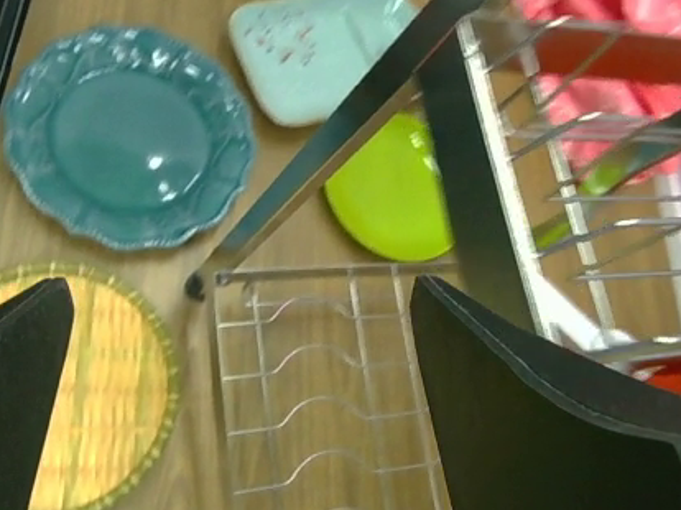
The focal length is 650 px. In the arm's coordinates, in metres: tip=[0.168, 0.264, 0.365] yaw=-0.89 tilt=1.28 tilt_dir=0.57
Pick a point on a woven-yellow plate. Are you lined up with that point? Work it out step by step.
Woven-yellow plate: at (115, 408)
Going straight down, the gripper lands at: (93, 413)
Gap right in the image ≈ 0.015 m
Gap up in the image ≈ 0.004 m
Image right, in the arm's axes = (cos(yaw), sin(yaw)) = (cos(-0.89), sin(-0.89)) = (0.629, -0.777)
Image up, in the arm's axes = (-sin(yaw), cos(yaw)) = (0.777, 0.629)
Move = gap right × image right + gap up × image up = 0.015 × (0.629, -0.777) + 0.004 × (0.777, 0.629) = (0.013, -0.009) m
Goal = tip + move = (0.168, 0.264) + (0.013, -0.009) = (0.181, 0.255) m
Distance to move = √(0.013² + (-0.009)²) = 0.016 m
Lined up (within 0.02 m)? 0.016 < 0.02, so yes
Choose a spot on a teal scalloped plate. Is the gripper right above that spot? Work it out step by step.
Teal scalloped plate: at (130, 145)
Going straight down, the gripper lands at: (93, 413)
Gap right in the image ≈ 0.013 m
Gap up in the image ≈ 0.217 m
Image right, in the arm's axes = (cos(yaw), sin(yaw)) = (cos(-0.89), sin(-0.89)) = (0.629, -0.777)
Image up, in the arm's axes = (-sin(yaw), cos(yaw)) = (0.777, 0.629)
Move = gap right × image right + gap up × image up = 0.013 × (0.629, -0.777) + 0.217 × (0.777, 0.629) = (0.177, 0.126) m
Goal = tip + move = (0.168, 0.264) + (0.177, 0.126) = (0.345, 0.390) m
Distance to move = √(0.177² + 0.126²) = 0.217 m
Lined up (within 0.02 m)? 0.217 ≥ 0.02, so no
